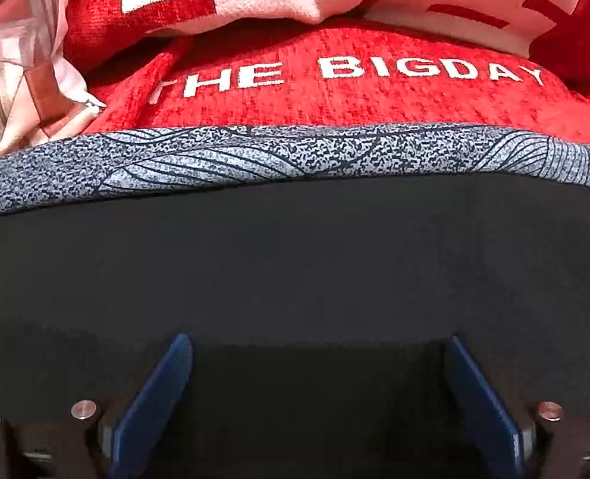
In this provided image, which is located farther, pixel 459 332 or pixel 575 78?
pixel 575 78

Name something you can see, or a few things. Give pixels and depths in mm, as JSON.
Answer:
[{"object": "red sofa cover", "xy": [374, 91], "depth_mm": 206}, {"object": "black pants", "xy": [314, 258], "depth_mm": 126}]

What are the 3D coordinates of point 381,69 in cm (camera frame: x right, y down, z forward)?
(5.6, -11.3, 21.9)

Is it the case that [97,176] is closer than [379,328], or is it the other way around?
[379,328]

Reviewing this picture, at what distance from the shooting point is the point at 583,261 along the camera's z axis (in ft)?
0.398

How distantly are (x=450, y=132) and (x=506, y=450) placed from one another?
13.3 cm

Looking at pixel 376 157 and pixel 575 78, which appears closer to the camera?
pixel 376 157

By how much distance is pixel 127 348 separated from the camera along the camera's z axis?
0.363 ft

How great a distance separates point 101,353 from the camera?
0.359 feet

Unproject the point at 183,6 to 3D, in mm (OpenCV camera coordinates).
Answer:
(-68, -137, 179)

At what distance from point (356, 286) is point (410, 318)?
0.069 feet

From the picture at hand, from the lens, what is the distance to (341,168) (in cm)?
14.4

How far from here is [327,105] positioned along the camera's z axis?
19.9cm

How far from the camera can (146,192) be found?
0.142 meters

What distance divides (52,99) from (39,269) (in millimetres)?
118

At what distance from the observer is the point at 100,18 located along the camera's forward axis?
177 mm

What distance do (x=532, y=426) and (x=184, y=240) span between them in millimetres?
122

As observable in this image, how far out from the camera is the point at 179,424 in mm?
99
